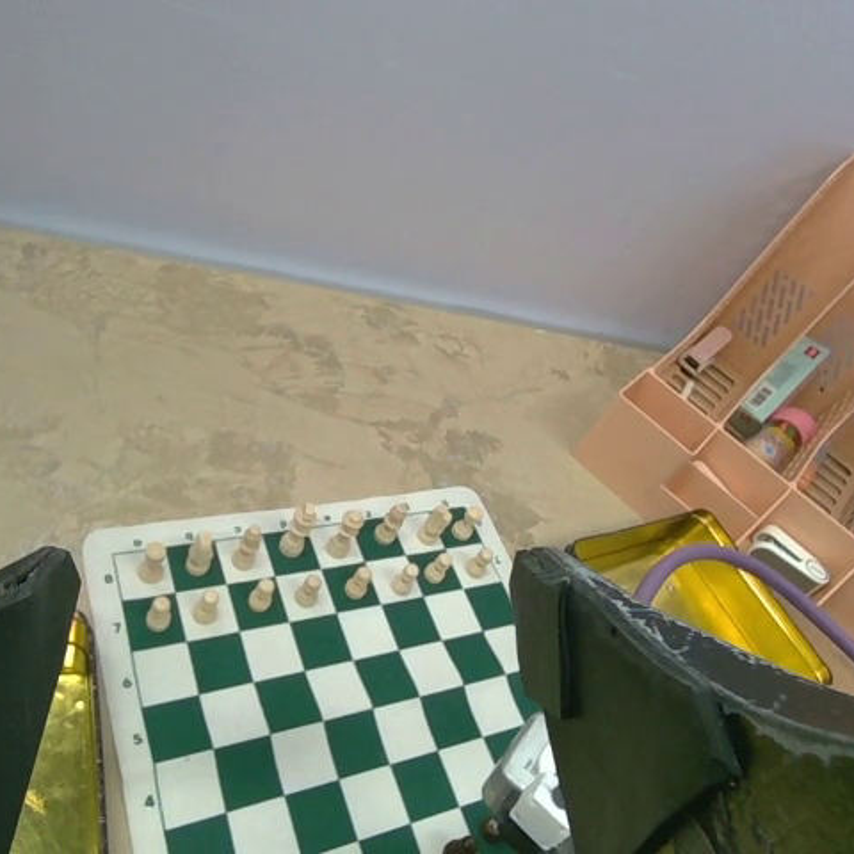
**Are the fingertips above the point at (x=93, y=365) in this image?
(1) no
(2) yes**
(1)

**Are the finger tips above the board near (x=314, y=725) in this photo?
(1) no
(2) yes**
(2)

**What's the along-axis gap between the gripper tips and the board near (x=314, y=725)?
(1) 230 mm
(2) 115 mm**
(2)

